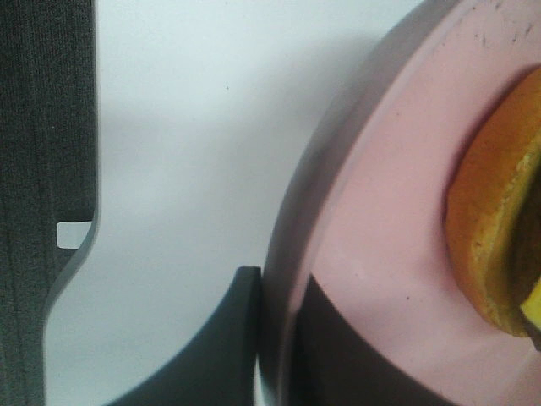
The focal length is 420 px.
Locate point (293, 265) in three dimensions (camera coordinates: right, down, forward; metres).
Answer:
(0.005, 0.016, 0.085)

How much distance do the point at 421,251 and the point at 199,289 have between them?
141mm

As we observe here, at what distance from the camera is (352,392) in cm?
6.2

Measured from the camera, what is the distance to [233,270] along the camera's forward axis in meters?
0.243

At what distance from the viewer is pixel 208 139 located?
0.696 ft

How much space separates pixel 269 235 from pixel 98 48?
0.130m

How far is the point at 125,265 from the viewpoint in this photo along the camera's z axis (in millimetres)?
213

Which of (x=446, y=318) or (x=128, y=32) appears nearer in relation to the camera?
(x=446, y=318)

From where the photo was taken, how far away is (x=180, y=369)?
69mm

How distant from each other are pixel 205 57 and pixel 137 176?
0.213 feet

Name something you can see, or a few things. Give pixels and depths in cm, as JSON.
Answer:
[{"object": "burger", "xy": [494, 227], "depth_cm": 12.3}, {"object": "plate", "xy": [380, 212], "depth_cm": 11.9}]

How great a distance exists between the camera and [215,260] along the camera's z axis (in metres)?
0.236

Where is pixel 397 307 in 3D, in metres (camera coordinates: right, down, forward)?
(0.039, 0.037, 0.131)

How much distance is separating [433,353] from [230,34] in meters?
0.158

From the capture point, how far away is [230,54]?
20.3 cm

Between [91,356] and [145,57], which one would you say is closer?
[145,57]

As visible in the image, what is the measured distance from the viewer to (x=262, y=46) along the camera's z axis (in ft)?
0.685

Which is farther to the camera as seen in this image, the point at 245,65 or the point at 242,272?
the point at 245,65
